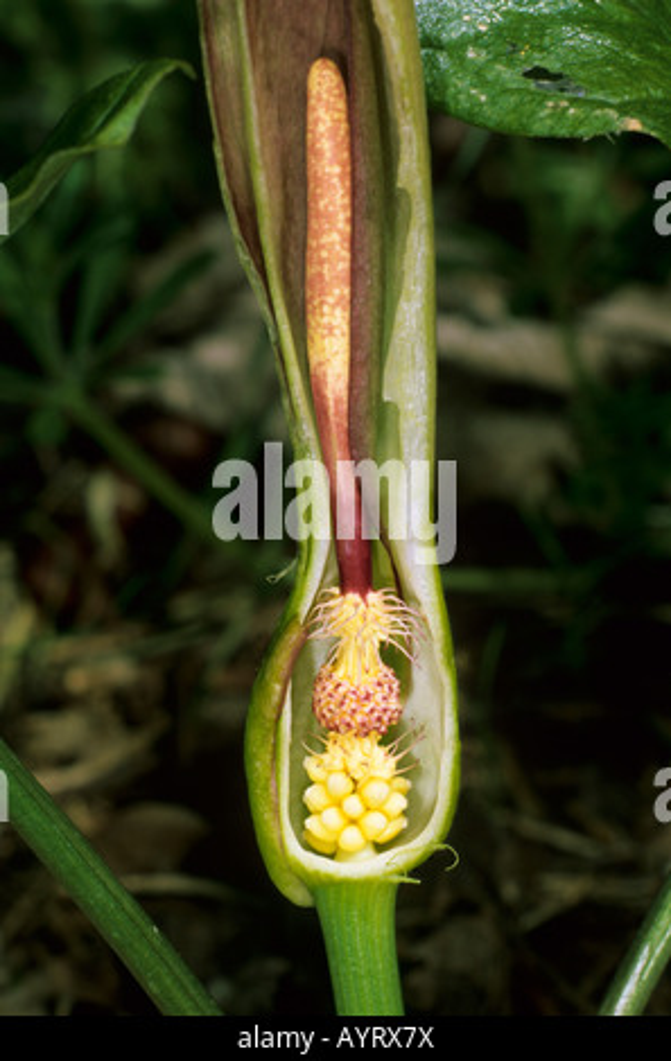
Along the viewing direction, how far away is the orange spadix club at (x=351, y=608)? A rough figure will do.
25 cm
The orange spadix club at (x=351, y=608): how long? A rough figure will do.
10 cm
